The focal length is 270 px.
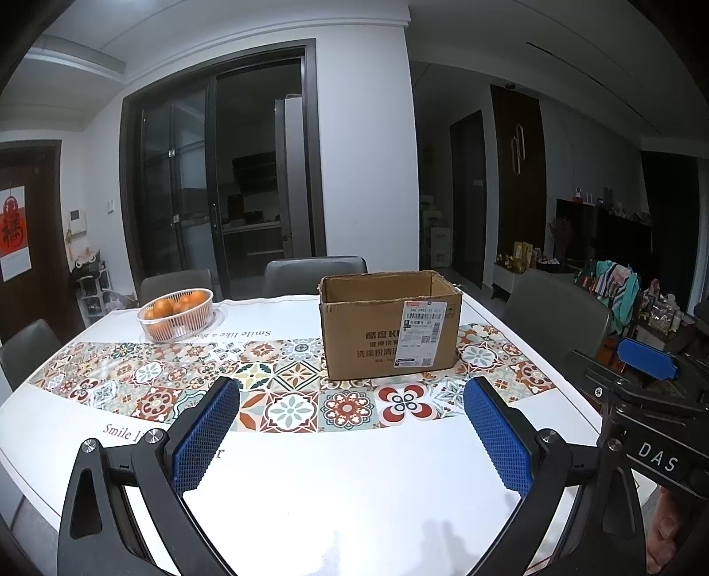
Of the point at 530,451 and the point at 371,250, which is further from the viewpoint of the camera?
the point at 371,250

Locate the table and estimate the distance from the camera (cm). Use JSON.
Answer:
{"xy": [354, 496], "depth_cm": 25.9}

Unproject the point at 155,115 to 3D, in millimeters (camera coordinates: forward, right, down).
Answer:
(1301, -1490, -1416)

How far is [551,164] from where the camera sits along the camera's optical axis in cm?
211.9

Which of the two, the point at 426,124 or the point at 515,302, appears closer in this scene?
the point at 515,302

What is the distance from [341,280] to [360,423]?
28.6 cm

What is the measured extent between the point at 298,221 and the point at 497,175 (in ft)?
6.642

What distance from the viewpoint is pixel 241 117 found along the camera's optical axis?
2710 millimetres

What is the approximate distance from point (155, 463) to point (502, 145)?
301.0 centimetres

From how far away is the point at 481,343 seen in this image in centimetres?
55.4

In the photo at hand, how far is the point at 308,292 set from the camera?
3.036ft

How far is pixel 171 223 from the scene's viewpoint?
1.633 m

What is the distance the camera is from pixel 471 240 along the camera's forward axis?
10.253 feet

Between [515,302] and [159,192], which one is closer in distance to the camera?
[515,302]

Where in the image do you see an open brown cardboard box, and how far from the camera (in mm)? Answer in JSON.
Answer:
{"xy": [390, 325], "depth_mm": 434}

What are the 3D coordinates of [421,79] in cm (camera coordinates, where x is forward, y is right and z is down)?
(210.4, 74.6, -234.9)

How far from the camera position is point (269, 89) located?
2.099m

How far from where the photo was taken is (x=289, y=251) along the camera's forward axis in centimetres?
190.5

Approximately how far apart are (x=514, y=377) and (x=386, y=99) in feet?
5.436
